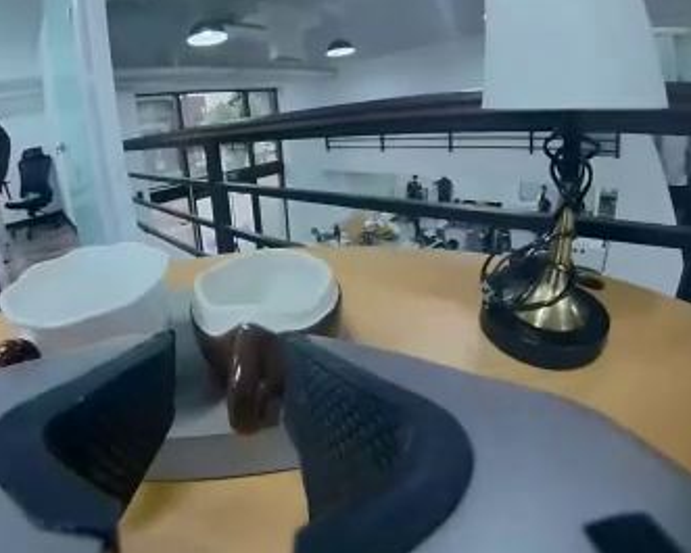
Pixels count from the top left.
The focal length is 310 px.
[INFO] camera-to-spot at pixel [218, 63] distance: 12.9 feet
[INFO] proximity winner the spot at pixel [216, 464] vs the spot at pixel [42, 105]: The spot at pixel [216, 464]
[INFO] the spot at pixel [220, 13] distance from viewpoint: 11.0 feet
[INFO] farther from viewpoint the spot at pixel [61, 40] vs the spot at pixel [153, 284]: The spot at pixel [61, 40]
